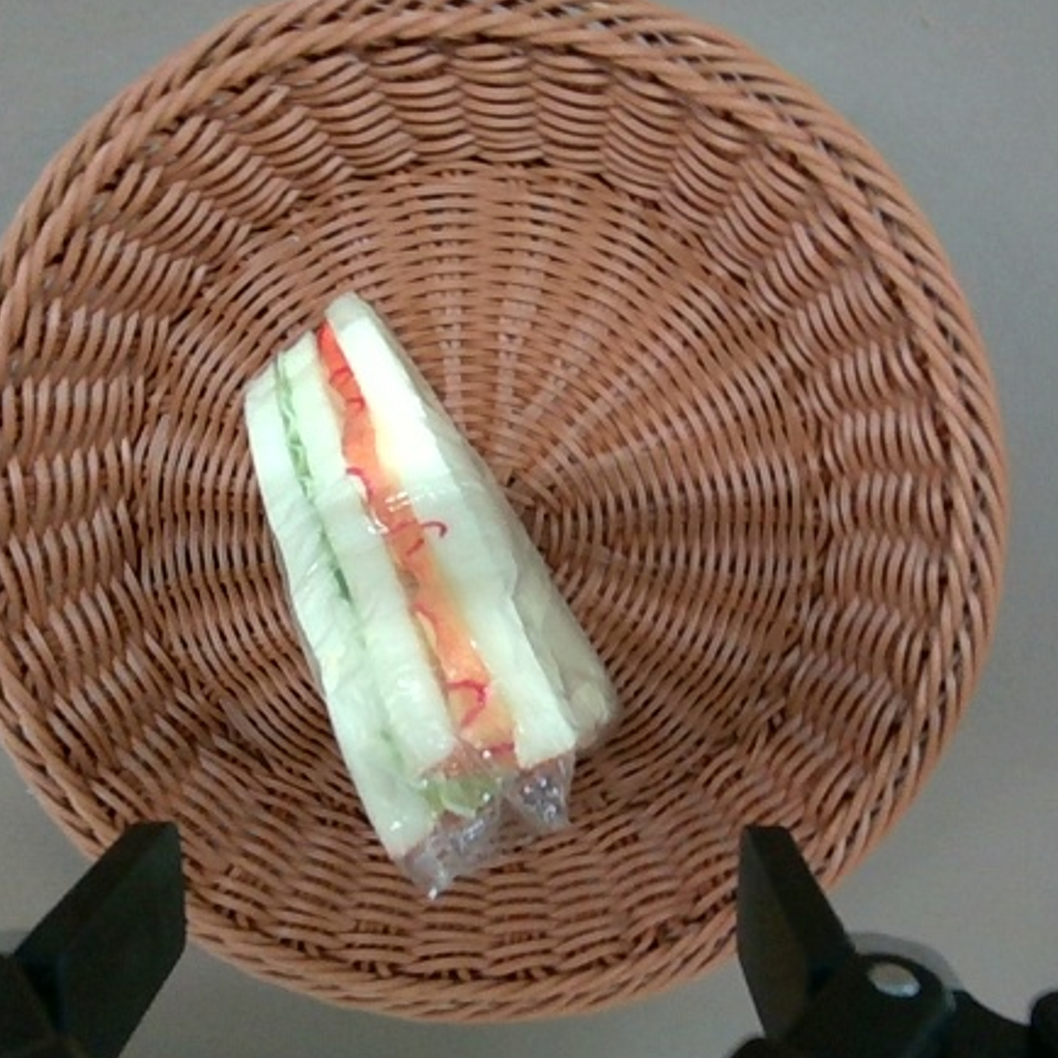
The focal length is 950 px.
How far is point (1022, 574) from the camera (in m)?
0.32
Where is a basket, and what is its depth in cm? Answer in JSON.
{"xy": [664, 286], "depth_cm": 28.3}
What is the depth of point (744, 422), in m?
0.29
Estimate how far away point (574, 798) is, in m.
0.32
